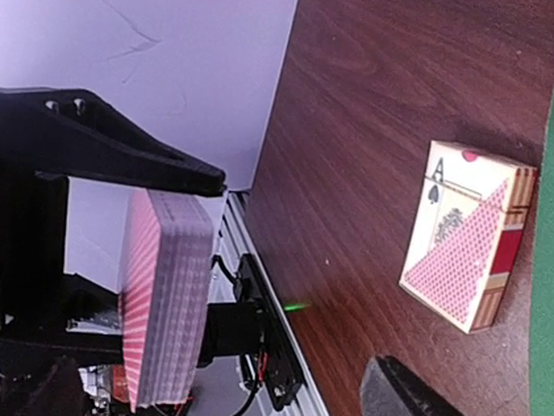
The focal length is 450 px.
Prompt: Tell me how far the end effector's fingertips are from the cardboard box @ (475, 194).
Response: 6.9 in

